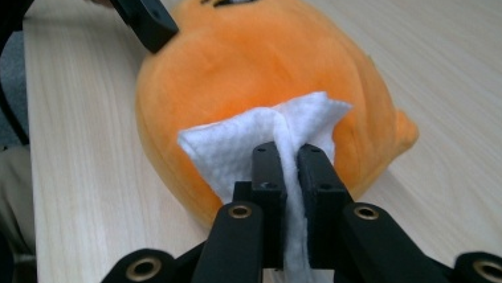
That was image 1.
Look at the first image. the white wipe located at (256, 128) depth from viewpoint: 9.9 centimetres.
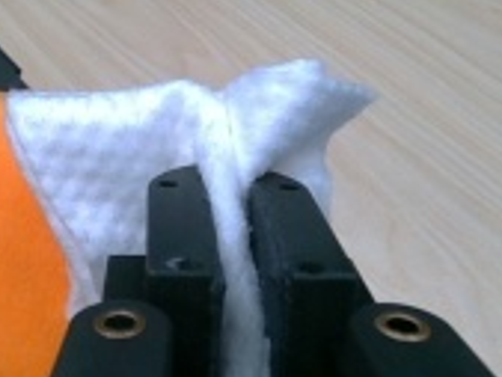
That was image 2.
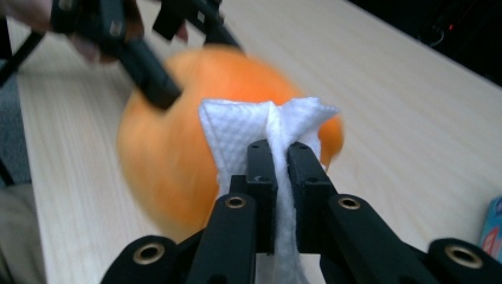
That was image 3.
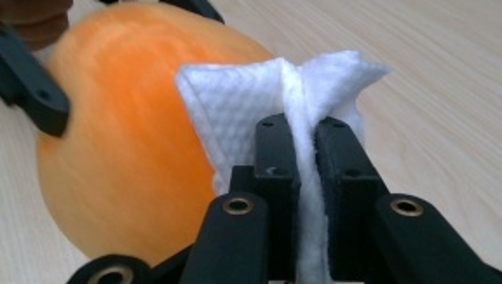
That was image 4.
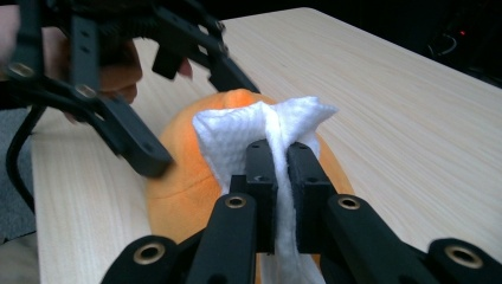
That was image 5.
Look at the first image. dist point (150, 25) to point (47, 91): 14.8 centimetres.
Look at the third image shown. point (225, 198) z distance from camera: 7.1 centimetres.
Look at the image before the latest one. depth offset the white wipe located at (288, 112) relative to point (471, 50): -21.0 centimetres.
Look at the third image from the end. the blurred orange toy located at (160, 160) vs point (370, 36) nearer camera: The blurred orange toy located at (160, 160).
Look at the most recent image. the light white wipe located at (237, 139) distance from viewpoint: 10.5 centimetres.
